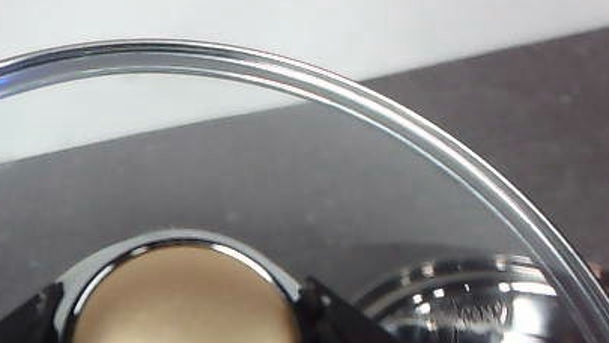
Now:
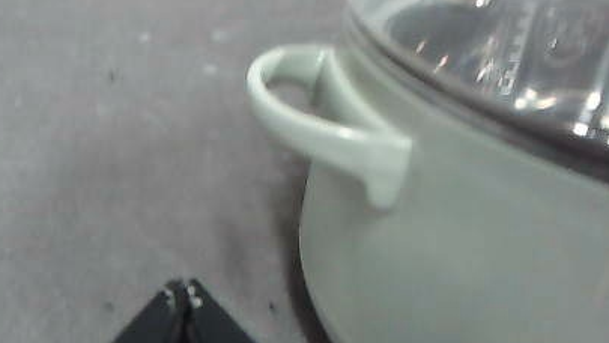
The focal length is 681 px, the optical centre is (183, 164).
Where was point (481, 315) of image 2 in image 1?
out of view
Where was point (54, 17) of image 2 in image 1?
[106, 225]
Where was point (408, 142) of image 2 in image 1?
out of view
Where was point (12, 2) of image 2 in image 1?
[70, 209]
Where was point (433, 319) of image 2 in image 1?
out of view
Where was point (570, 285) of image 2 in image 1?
out of view
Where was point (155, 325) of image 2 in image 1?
on the gripper
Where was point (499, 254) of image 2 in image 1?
out of view
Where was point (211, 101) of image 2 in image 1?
hidden
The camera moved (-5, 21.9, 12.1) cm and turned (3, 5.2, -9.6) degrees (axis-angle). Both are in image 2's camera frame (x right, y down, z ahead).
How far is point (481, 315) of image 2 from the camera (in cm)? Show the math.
Same point in image 1: out of view, so can't triangulate
Depth by eye: about 19.3 cm
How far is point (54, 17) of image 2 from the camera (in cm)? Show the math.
Same point in image 1: (106, 225)
Lens distortion: small
With the camera's turn undone = (106, 225) rotated by (-3, -5.2, 9.6) degrees = (30, 243)
Parallax in y = 243 - 17 = 226 px
Pixels from centre = 243 - 164 = 79 px
Depth = (focal length * move down - pixels from centre * move ahead) / parallax = (681 * 21.9 - 79 * 12.1) / 226 = (14913.9 - 955.9) / 226 = 13958 / 226 = 61.8 cm
